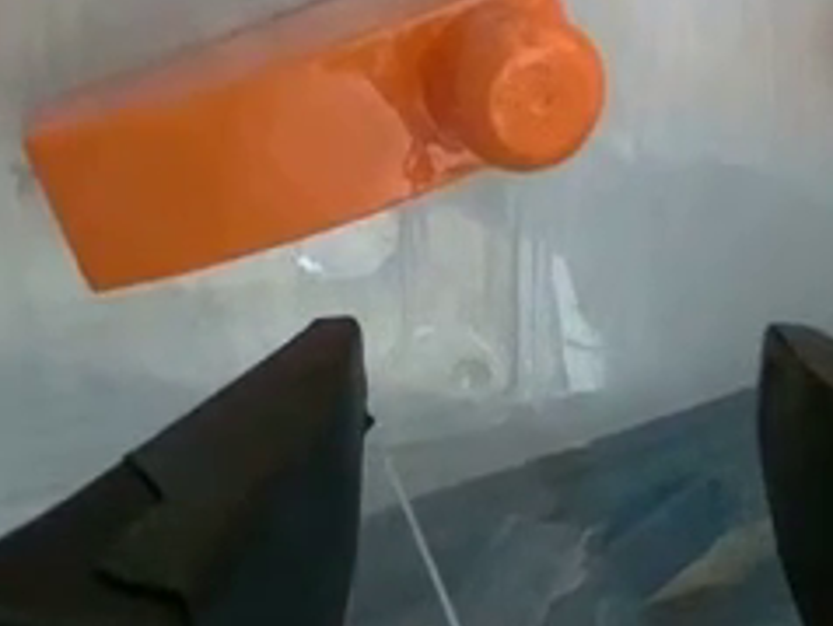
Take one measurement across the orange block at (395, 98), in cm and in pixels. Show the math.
Real size ≈ 9.2 cm
Edge pixels: (61, 222), (577, 32)
Size in the image = √((577 - 61)² + (222 - 32)²) = 550 px
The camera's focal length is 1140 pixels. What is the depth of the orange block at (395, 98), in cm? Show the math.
Depth = focal length · real size / size in the image = 1140 · 9.2 / 550 = 19.1 cm
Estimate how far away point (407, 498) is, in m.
0.27
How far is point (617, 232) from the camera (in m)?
0.27
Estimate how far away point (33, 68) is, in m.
0.22
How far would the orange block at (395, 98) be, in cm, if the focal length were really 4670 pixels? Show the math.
Depth = focal length · real size / size in the image = 4670 · 9.2 / 550 = 78.1 cm
